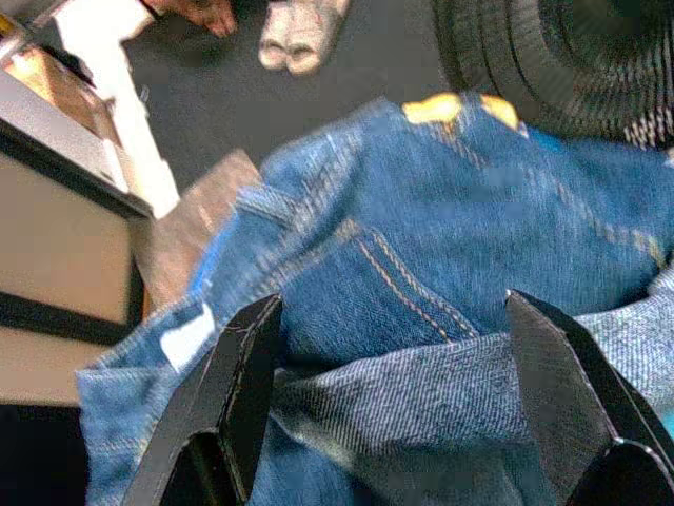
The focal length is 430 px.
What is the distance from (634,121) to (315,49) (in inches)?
30.66

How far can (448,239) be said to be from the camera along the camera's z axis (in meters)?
0.13

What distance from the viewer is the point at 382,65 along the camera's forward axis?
0.95 m

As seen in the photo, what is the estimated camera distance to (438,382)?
0.343 ft

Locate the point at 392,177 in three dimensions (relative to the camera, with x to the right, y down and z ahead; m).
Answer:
(0.017, -0.025, 0.144)

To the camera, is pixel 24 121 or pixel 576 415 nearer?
pixel 576 415

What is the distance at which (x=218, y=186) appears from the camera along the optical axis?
3.238ft

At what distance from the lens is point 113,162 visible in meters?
1.01

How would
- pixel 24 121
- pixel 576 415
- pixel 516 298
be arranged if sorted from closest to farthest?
pixel 576 415
pixel 516 298
pixel 24 121

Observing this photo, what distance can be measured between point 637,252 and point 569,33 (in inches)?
12.13

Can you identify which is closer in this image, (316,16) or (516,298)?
(516,298)

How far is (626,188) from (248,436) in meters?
0.15

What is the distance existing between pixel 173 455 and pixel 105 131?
1.27 m

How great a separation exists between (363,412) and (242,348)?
38 millimetres

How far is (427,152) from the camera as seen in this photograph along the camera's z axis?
0.478 ft

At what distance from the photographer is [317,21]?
1.00 meters

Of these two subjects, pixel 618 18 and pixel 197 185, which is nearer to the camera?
pixel 618 18

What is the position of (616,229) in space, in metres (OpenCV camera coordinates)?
(0.090, -0.008, 0.140)

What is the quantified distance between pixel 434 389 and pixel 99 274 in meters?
0.93

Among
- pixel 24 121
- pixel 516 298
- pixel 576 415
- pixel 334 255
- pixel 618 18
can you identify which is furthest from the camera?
pixel 24 121

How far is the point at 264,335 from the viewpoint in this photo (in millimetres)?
95

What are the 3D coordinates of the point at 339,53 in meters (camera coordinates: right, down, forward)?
(-0.006, -0.473, 1.011)

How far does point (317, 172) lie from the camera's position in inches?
5.99
